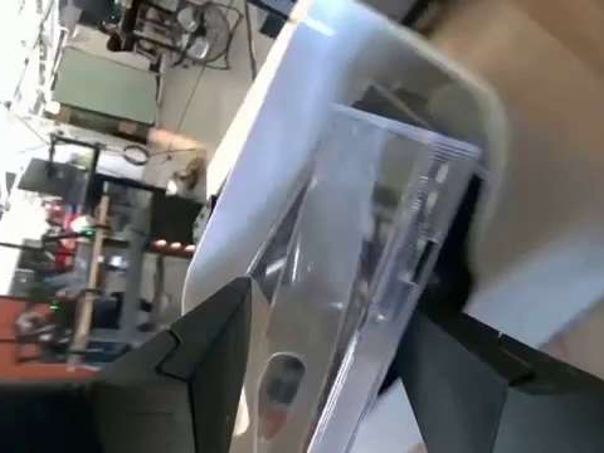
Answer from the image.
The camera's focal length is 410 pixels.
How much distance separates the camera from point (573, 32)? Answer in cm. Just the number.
13.8
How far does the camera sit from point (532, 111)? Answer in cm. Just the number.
14.5
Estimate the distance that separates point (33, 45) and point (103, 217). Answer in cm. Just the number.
173.7
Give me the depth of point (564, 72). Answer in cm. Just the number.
13.8
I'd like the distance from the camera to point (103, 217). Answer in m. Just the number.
3.143
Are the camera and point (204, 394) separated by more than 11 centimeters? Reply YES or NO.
NO.
